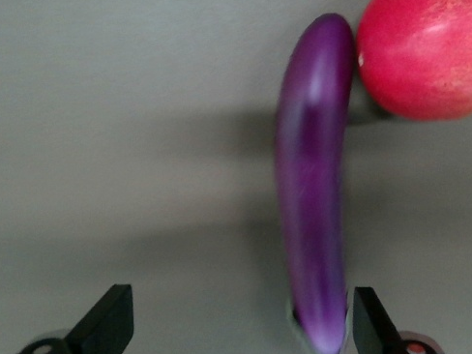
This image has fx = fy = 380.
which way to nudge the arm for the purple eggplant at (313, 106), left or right right
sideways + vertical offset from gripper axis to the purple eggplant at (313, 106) 3.5 cm right; 8.3 cm up
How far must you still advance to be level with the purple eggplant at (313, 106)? approximately 4.6 cm
